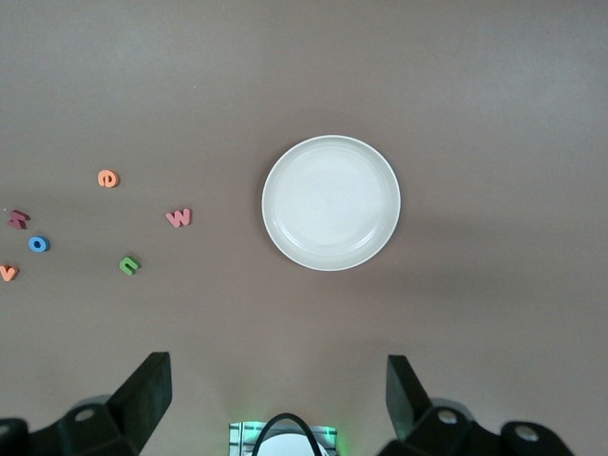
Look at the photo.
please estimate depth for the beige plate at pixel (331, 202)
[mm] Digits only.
543

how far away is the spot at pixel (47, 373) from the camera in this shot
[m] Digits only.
0.628

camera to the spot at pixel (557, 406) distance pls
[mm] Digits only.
654

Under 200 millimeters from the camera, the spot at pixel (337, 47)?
No.

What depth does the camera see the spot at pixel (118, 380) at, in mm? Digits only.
635

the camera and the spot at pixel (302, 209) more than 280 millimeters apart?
Yes.

